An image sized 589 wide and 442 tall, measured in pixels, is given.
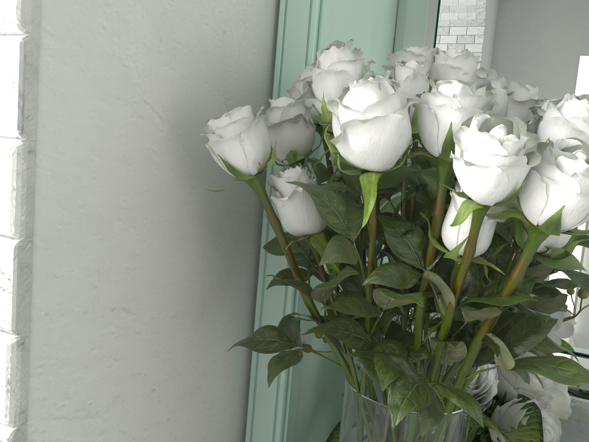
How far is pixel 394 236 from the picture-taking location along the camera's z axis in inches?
17.0

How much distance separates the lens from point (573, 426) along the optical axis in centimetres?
92

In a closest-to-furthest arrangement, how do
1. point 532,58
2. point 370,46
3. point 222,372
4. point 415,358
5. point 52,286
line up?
point 52,286, point 415,358, point 222,372, point 370,46, point 532,58

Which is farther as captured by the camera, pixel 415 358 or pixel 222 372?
pixel 222 372

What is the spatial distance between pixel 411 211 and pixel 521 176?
188mm

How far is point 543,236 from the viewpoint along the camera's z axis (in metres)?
0.36

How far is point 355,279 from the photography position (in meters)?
0.49

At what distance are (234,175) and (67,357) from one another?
7.6 inches

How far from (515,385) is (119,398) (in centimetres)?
52

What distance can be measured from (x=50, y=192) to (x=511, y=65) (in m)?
0.85

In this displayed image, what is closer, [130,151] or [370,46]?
[130,151]

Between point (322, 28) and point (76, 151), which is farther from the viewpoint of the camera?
point (322, 28)

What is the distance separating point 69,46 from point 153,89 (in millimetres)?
95

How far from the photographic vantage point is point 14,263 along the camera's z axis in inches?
13.4

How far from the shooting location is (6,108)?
33 centimetres

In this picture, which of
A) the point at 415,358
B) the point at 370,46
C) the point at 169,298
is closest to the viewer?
the point at 415,358

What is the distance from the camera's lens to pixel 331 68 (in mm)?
417

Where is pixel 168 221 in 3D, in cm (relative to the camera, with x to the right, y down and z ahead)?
(-12, 2, 49)

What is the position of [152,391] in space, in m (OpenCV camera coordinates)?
(-0.14, 0.19, 0.50)

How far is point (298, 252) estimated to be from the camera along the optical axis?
0.55 m

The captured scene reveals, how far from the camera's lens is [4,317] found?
35 cm

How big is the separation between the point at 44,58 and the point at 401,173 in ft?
0.93

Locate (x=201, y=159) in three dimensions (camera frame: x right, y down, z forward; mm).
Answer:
(-97, -42, 531)
